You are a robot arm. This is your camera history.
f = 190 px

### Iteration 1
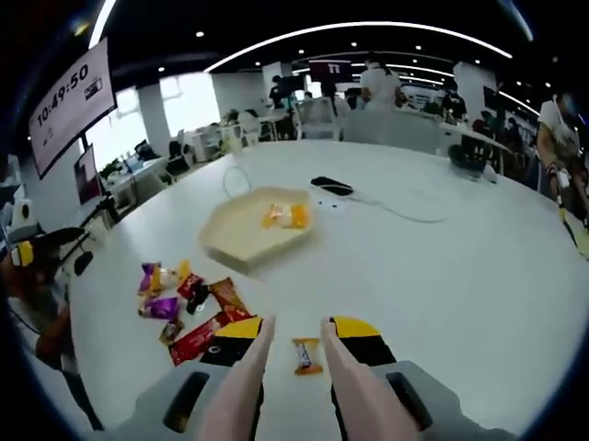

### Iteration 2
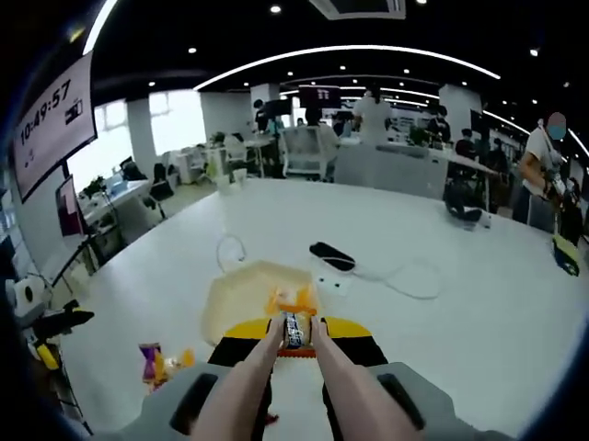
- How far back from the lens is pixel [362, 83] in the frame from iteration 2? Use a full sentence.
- Pixel [362, 83] in the frame from iteration 2 sits 4618 mm from the camera.
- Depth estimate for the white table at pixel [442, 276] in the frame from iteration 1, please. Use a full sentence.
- The estimated depth of the white table at pixel [442, 276] in the frame from iteration 1 from the camera is 215 mm.
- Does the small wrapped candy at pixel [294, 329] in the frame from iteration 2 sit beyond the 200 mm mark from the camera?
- No
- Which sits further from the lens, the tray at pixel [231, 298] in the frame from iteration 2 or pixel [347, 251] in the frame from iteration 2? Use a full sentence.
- Between pixel [347, 251] in the frame from iteration 2 and the tray at pixel [231, 298] in the frame from iteration 2, the object deeper in the scene is pixel [347, 251] in the frame from iteration 2.
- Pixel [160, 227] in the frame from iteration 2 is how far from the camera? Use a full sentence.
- The z-distance from the camera to pixel [160, 227] in the frame from iteration 2 is 633 mm.
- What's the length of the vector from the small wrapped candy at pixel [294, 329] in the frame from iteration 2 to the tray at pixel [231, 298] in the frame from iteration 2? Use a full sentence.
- The distance separating the small wrapped candy at pixel [294, 329] in the frame from iteration 2 and the tray at pixel [231, 298] in the frame from iteration 2 is roughly 279 mm.
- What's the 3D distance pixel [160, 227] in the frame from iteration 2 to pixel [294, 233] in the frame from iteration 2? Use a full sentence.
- A string stretched from pixel [160, 227] in the frame from iteration 2 to pixel [294, 233] in the frame from iteration 2 would measure 543 mm.
